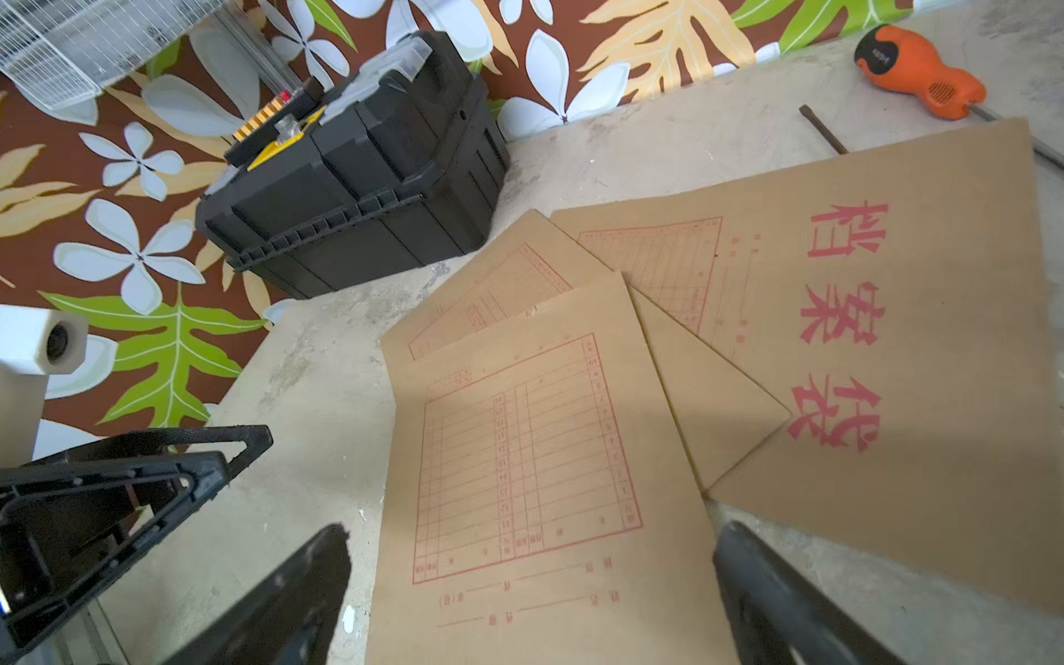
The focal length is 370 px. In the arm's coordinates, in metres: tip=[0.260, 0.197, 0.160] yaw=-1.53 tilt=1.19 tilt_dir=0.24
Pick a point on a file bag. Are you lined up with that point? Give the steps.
File bag: at (529, 450)
Spot straight below the gripper: (654, 602)
Error right in the picture ≈ -0.072 m
Error up in the picture ≈ 0.090 m
Picture right, in the arm's axes = (cos(yaw), sin(yaw)) = (cos(-1.53), sin(-1.53)) = (0.041, -0.999)
Picture up, in the arm's axes = (-sin(yaw), cos(yaw)) = (0.999, 0.041)
Move = error right × picture right + error up × picture up = -0.072 × (0.041, -0.999) + 0.090 × (0.999, 0.041) = (0.087, 0.076) m
Target = tip + move = (0.260, 0.197) + (0.087, 0.076) = (0.347, 0.273) m
Length of the move = √(0.087² + 0.076²) = 0.116 m
Lined up (within 0.02 m)? 0.116 ≥ 0.02, so no
